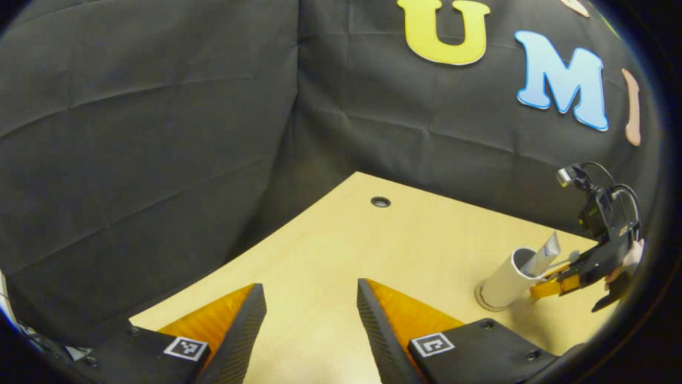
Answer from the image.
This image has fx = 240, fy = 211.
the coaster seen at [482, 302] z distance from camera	37.5 centimetres
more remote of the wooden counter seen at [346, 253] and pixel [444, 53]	Pixel [444, 53]
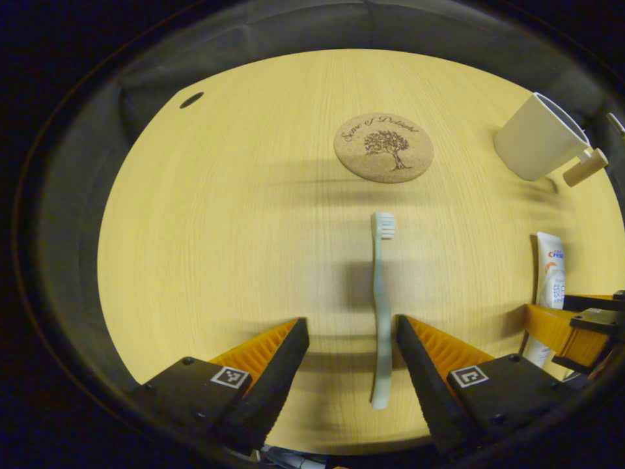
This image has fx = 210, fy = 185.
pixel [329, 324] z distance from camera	14.9 centimetres
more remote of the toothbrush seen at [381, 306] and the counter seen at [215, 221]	The counter
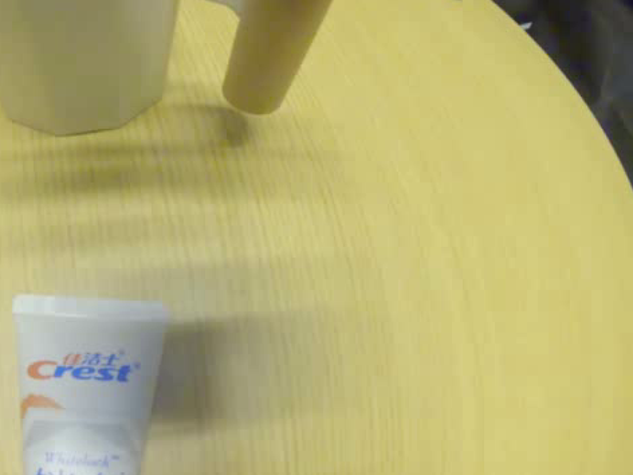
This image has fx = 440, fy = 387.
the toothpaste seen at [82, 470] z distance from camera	7.7 centimetres
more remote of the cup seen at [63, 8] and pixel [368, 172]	Pixel [368, 172]
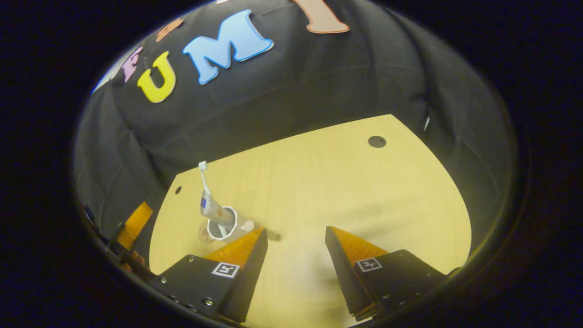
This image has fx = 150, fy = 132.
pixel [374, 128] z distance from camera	41.6 centimetres
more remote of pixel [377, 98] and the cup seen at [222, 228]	Pixel [377, 98]
